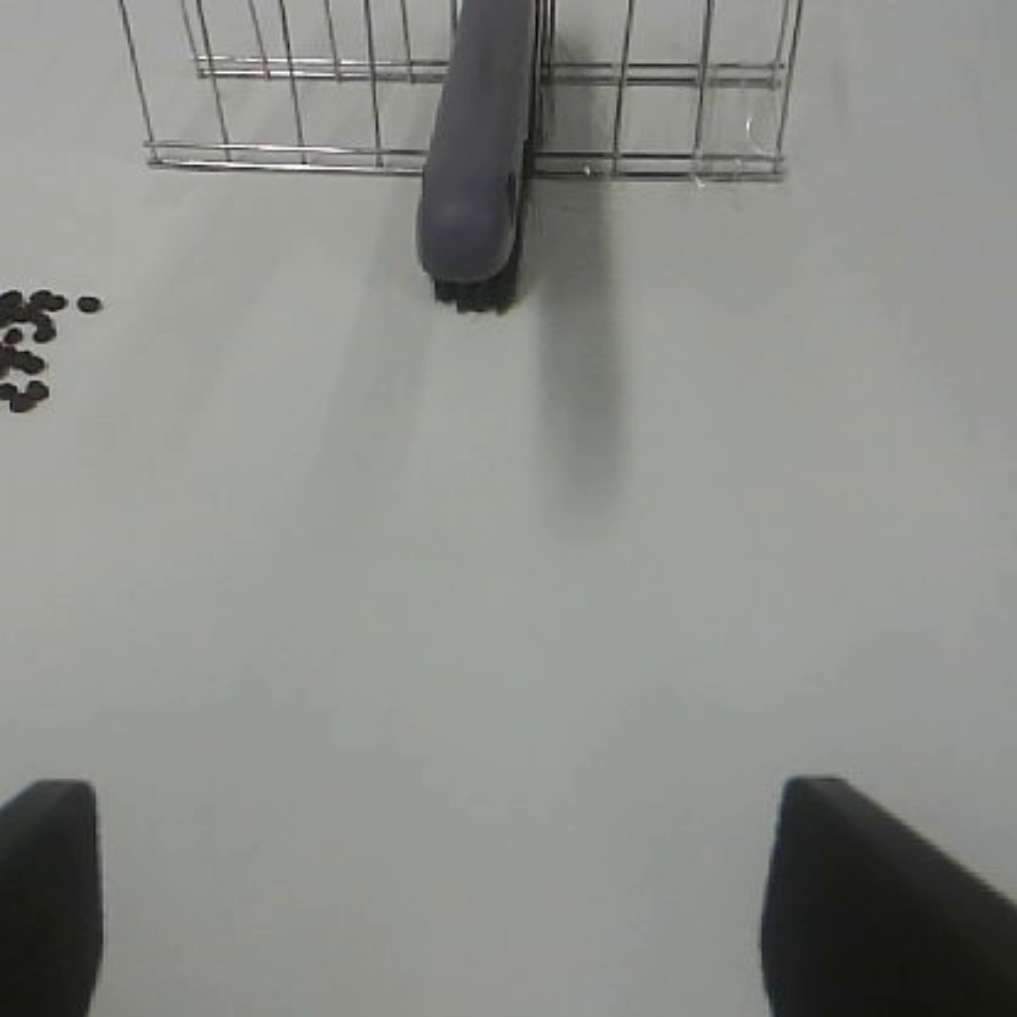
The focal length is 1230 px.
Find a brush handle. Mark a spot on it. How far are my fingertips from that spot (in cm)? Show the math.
Where the fingertips would meet: at (432, 866), depth ≈ 12.0 cm
Brush handle: at (470, 197), depth ≈ 34.4 cm
Forward = object depth - fingertip depth = 34.4 - 12.0 = 22.4 cm
Right of the fingertips ≈ 1.1 cm
Down from the fingertips ≈ -12.9 cm
Total distance = √(forward² + right² + down²) = √(22.4² + 1.1² + (-12.9)²) = 25.9 cm
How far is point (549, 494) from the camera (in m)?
0.450
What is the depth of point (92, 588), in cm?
43.5
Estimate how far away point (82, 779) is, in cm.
38.7
